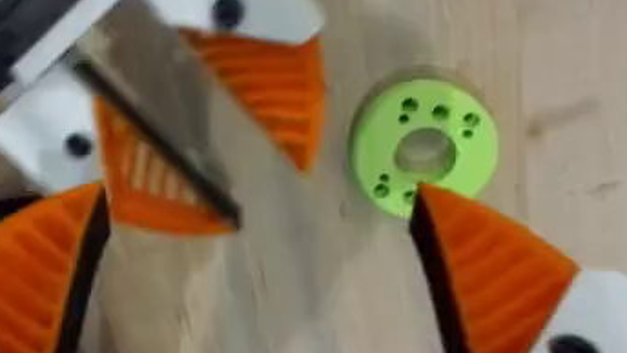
Let me know the depth of the surface at x=374, y=28. Use millimeters. Digits only.
415

Looking at this photo, what's the depth of the surface at x=564, y=90? Use millimeters. Digits only.
436

Say whether the surface at x=35, y=113 is located less than 99 mm from the camera that shot this.
no

camera to the surface at x=53, y=95 distance pls
Use millimeters. Digits only.
232

How far away from the viewer does the surface at x=593, y=130 sit? Use millimeters. Digits only.
447

